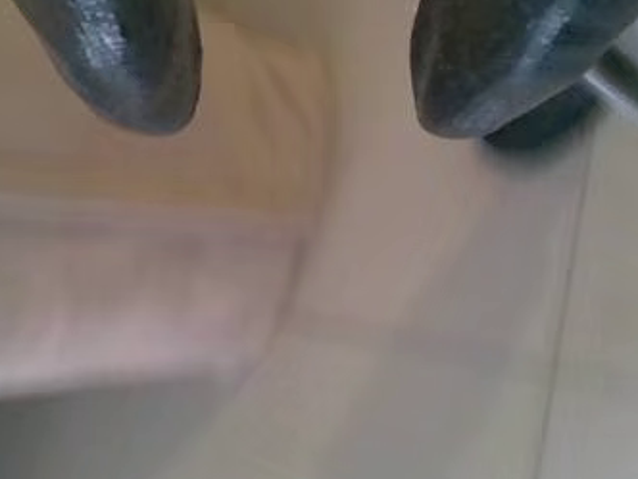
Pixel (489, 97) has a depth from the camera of 8.6 centimeters.
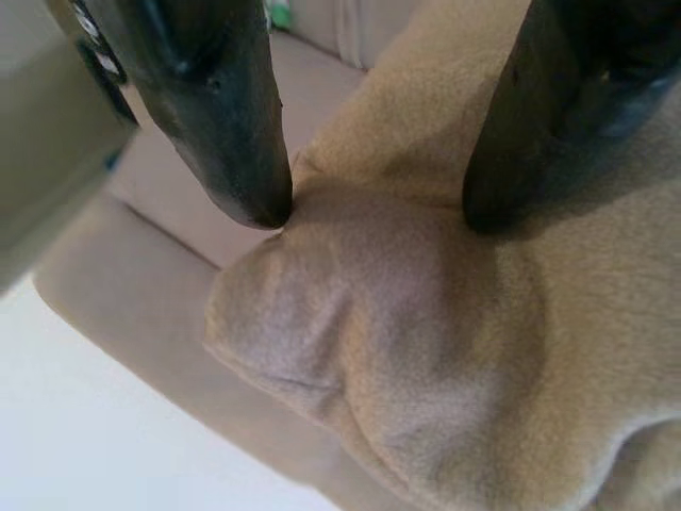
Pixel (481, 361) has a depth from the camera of 8.8 centimeters.
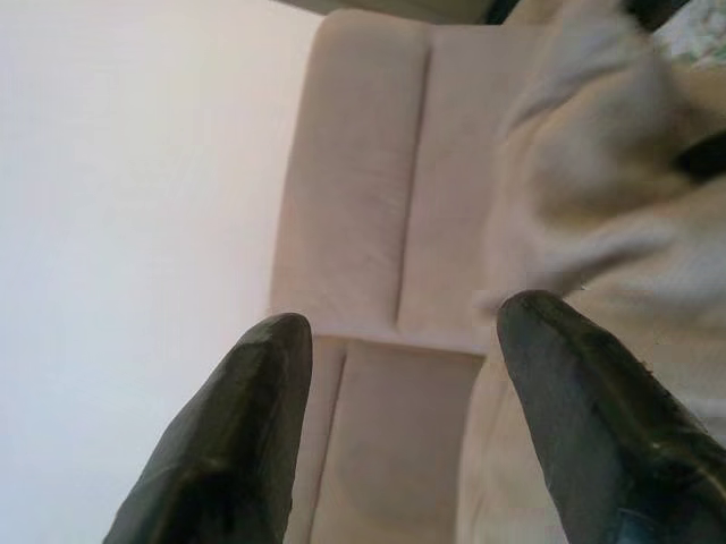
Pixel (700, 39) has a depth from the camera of 62.6 centimeters.
